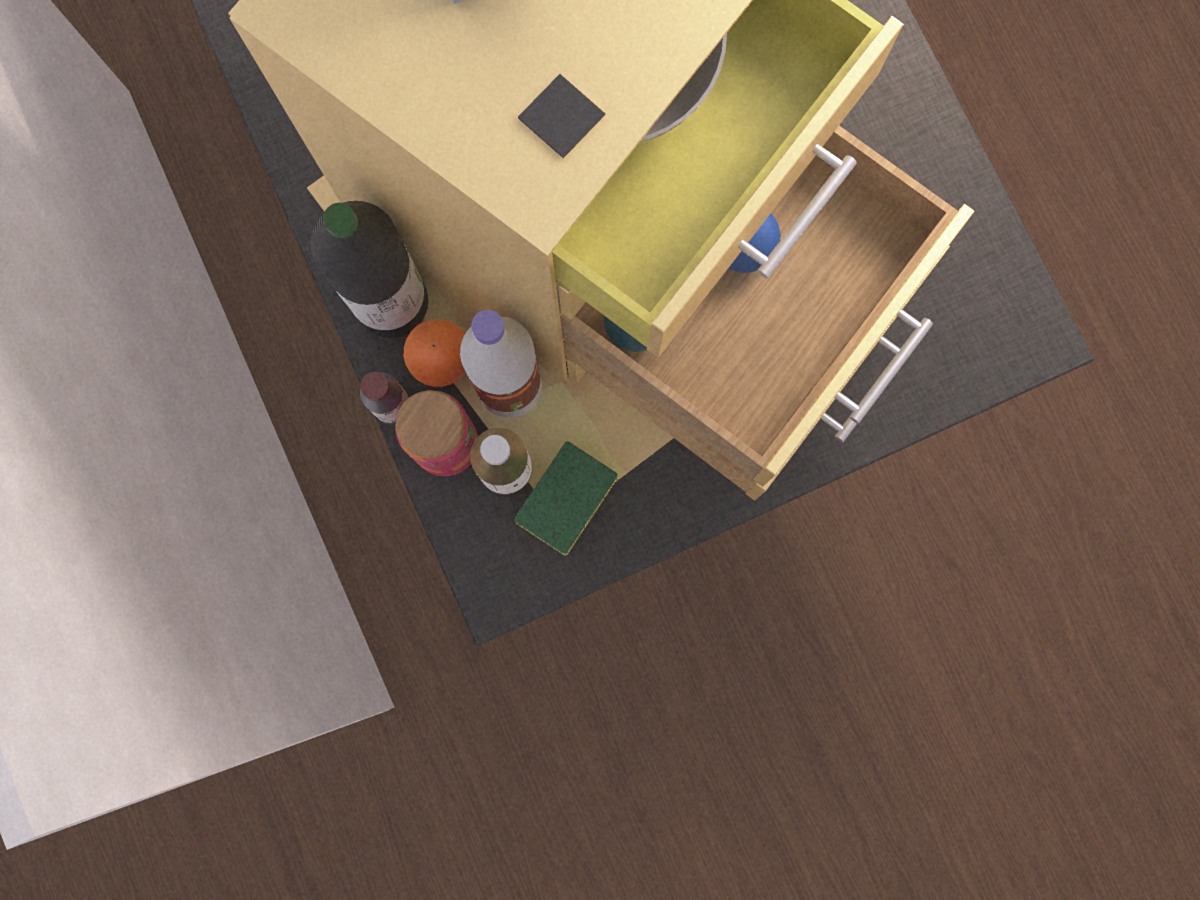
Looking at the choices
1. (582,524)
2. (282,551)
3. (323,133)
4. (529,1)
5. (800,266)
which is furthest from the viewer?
(282,551)

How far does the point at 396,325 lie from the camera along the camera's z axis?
146.9 cm

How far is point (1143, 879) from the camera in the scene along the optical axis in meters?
2.33

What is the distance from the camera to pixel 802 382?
1296 mm

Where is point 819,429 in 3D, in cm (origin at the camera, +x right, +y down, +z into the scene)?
(25.7, -2.4, 150.8)

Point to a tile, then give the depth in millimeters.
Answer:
(561, 115), 1011 millimeters

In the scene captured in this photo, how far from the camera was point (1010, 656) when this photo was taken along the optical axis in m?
2.39

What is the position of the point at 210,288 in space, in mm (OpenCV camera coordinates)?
(-739, -306, 2447)

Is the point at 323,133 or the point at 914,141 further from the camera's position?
the point at 914,141

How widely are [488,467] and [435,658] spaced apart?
110.5 centimetres

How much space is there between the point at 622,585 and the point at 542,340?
111.8 centimetres

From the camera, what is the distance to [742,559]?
241.3cm

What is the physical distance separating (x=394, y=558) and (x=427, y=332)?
1036 millimetres

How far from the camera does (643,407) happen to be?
4.457 feet

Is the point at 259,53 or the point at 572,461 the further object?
the point at 572,461

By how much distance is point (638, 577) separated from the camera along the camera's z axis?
2.41 metres

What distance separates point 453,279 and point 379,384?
0.14 m

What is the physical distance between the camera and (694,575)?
94.83 inches
